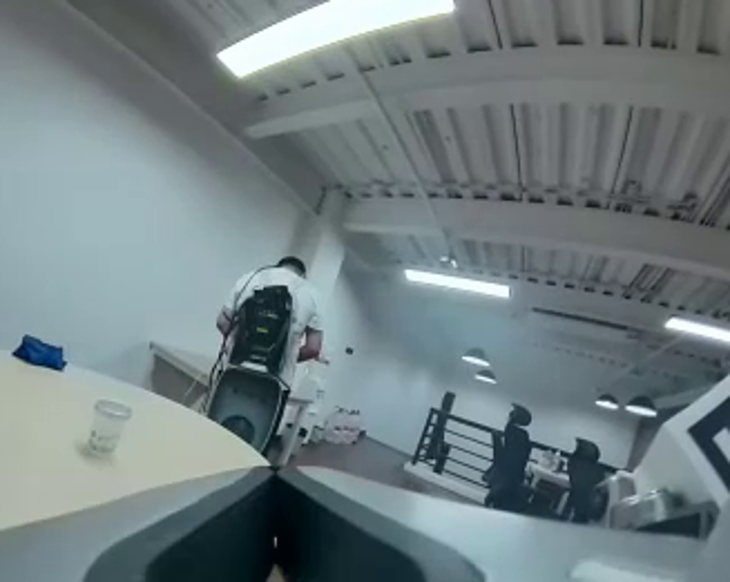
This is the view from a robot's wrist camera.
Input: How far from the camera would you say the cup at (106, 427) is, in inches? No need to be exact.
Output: 17 in.
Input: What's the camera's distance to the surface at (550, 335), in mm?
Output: 4435 mm.
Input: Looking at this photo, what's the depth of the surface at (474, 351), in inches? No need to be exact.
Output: 184 in.
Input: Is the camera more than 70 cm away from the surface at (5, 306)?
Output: Yep.
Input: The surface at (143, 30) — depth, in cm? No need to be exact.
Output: 151 cm.
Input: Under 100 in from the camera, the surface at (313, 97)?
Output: Yep.
